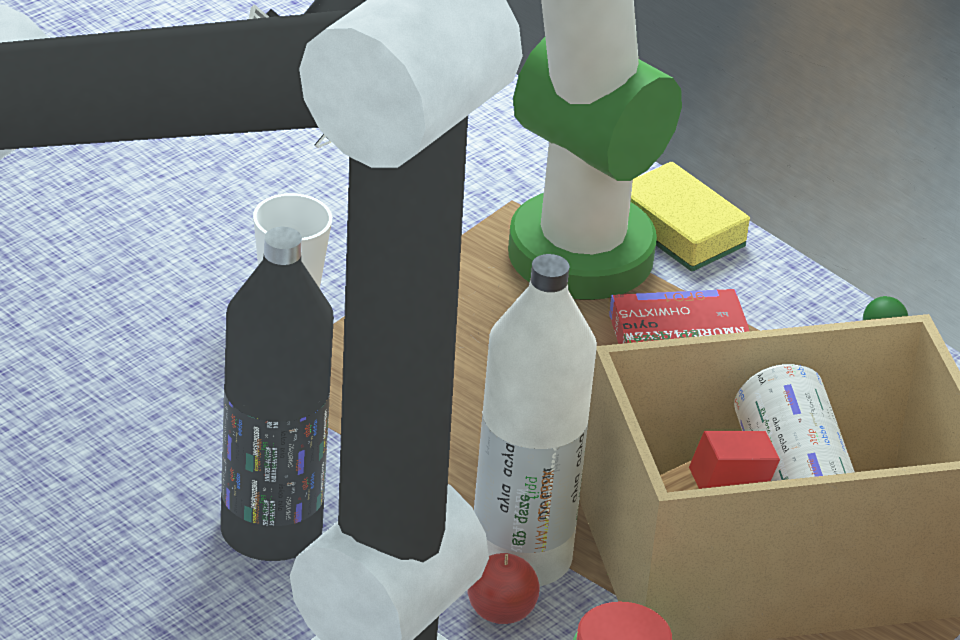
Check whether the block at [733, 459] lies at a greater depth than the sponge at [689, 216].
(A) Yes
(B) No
(B) No
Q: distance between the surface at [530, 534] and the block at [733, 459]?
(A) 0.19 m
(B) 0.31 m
(A) 0.19 m
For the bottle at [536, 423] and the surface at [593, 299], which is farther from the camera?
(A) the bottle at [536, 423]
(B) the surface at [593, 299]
(B) the surface at [593, 299]
